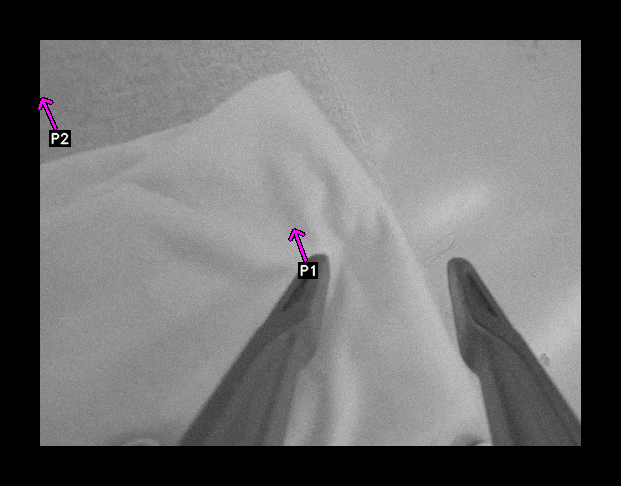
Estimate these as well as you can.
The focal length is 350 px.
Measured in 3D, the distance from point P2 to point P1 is 10.9 cm.
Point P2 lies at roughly 14.8 cm from the camera.
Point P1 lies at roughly 15.5 cm from the camera.
